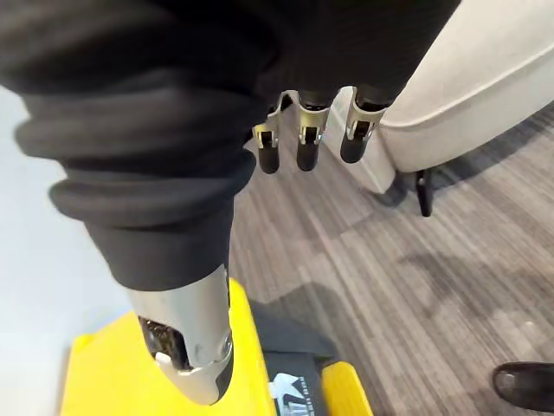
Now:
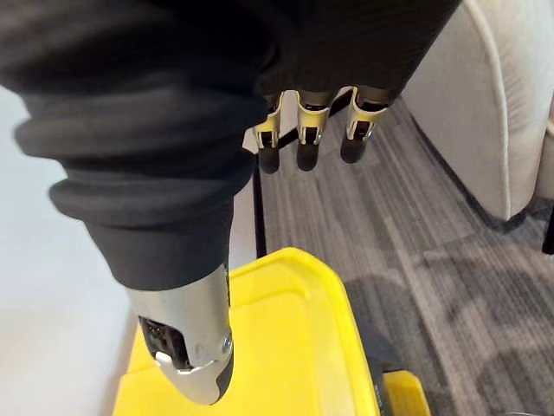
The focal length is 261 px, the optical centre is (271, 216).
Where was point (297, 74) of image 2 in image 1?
on the gripper
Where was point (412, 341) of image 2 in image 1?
[341, 310]
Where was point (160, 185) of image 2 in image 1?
on the gripper
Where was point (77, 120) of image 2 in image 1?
on the gripper
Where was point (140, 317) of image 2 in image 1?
on the gripper
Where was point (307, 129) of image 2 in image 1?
on the gripper
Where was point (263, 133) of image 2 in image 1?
on the gripper
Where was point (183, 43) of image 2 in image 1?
on the gripper
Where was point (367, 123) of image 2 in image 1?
on the gripper
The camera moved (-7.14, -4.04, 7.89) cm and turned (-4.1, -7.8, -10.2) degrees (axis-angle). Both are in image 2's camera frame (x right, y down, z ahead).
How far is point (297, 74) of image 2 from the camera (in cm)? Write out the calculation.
Same point in image 1: it moves with the camera, so can't triangulate
Depth by eye ≈ 6.8 cm
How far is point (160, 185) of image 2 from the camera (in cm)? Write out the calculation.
Same point in image 1: it moves with the camera, so can't triangulate
Depth by eye ≈ 4.5 cm
